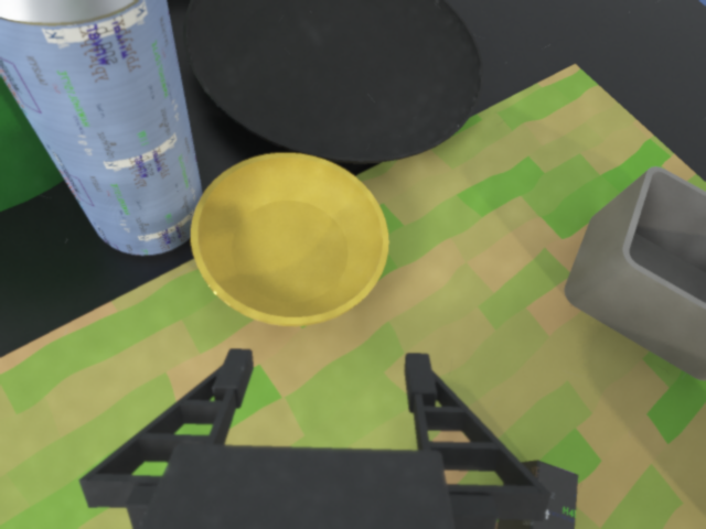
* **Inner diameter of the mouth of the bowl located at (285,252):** 86 mm
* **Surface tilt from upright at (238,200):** 51 degrees
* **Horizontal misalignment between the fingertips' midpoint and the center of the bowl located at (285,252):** 71 mm
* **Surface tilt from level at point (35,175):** 87 degrees
